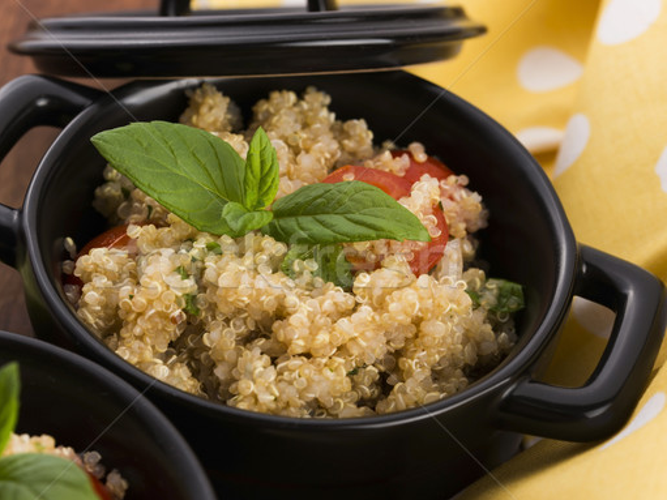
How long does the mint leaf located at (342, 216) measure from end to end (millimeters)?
28 millimeters.
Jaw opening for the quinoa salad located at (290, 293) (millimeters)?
87 millimeters.
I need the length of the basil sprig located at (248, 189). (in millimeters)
67 millimeters.
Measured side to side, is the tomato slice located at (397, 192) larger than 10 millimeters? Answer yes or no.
Yes.
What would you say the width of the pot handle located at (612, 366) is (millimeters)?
22 millimeters.
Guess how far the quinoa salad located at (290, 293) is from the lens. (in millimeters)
272 millimeters.
